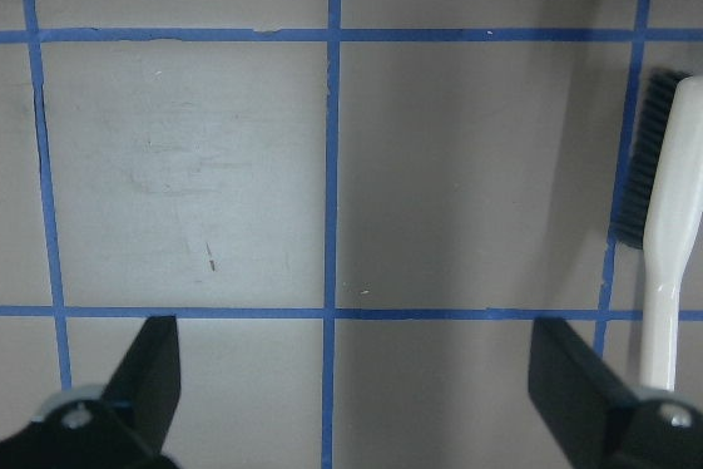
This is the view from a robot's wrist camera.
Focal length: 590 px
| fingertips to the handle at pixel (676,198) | 377 millimeters. |
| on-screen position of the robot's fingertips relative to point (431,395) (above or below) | Above. |
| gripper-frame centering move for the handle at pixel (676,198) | Right by 251 millimeters, then down by 24 millimeters. |
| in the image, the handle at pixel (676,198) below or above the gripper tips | Above. |
